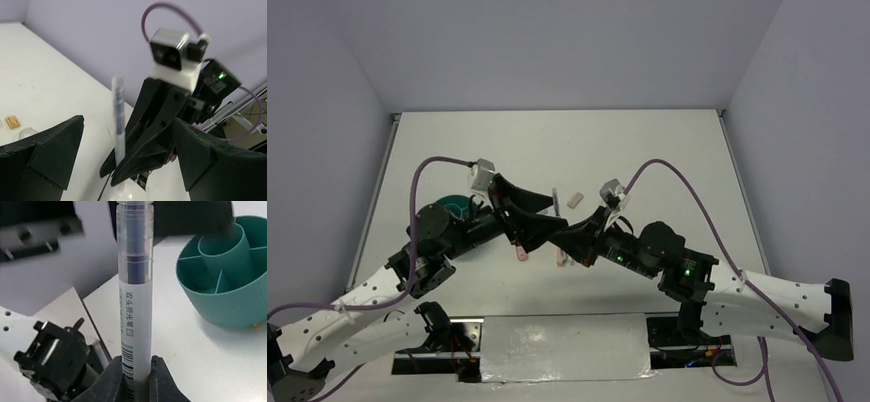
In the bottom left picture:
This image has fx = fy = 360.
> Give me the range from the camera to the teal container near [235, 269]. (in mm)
454
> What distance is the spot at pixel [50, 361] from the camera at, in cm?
44.3
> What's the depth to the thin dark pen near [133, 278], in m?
0.104
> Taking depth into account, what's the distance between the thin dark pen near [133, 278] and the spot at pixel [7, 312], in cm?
40.1
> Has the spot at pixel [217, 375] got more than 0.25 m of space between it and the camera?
Yes.
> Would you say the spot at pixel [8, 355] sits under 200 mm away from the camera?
No.
